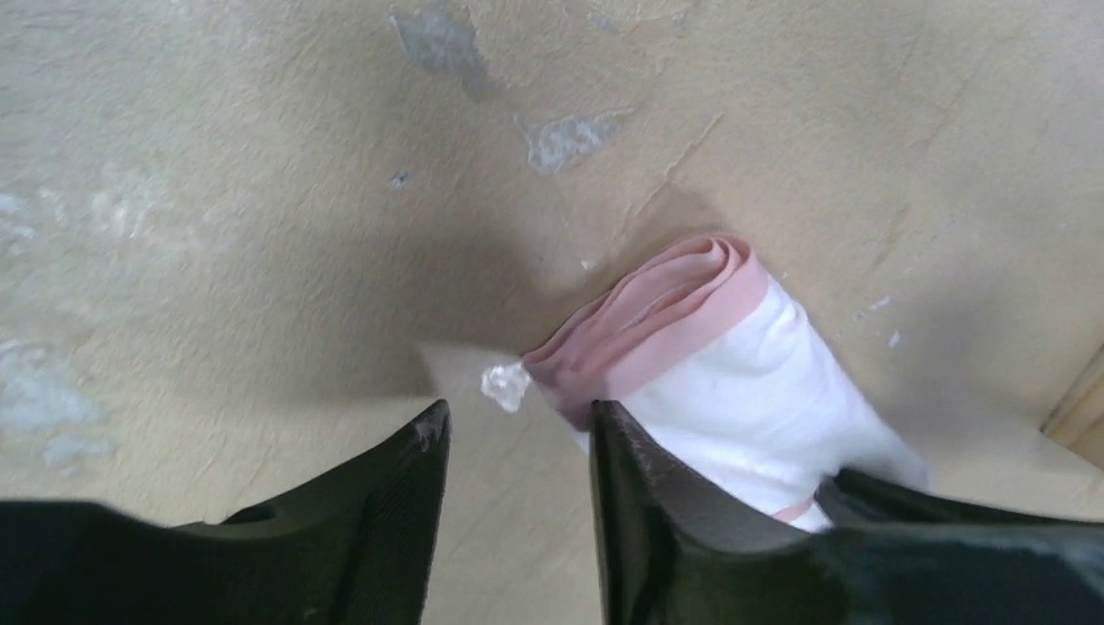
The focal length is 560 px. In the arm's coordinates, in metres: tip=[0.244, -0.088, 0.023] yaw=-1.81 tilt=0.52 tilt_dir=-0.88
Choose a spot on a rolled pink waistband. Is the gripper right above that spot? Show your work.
Rolled pink waistband: at (658, 313)
Spot straight below the gripper: (513, 379)
Offset right in the picture ≈ 0.039 m
Offset up in the picture ≈ 0.021 m
Picture right, in the arm's axes = (cos(yaw), sin(yaw)) = (cos(-1.81), sin(-1.81)) = (-0.237, -0.972)
Picture up, in the arm's axes = (-sin(yaw), cos(yaw)) = (0.972, -0.237)
Move = offset right * picture right + offset up * picture up = 0.039 * (-0.237, -0.972) + 0.021 * (0.972, -0.237) = (0.011, -0.043) m
New position = tip + move = (0.244, -0.088) + (0.011, -0.043) = (0.255, -0.131) m
Distance to move = sqrt(0.011^2 + (-0.043)^2) = 0.044 m
Lined up (within 0.02 m)? 0.044 >= 0.02, so no
